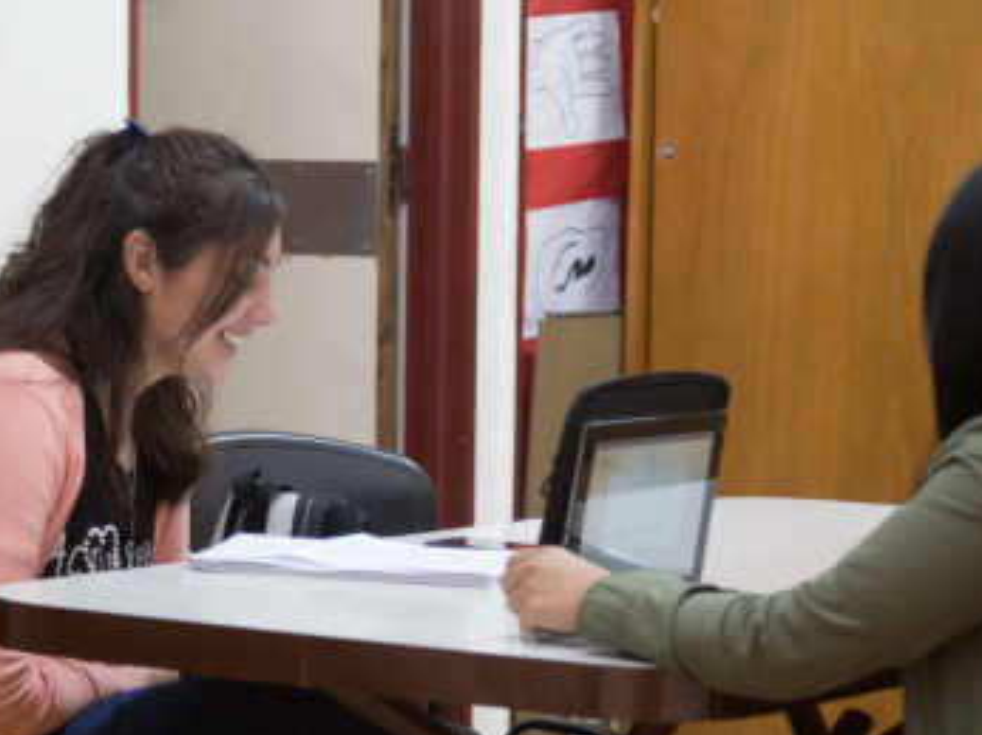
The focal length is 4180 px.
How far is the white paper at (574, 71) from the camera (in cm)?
659.0
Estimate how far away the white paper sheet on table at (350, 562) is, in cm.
386.0
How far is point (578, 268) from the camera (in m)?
6.624
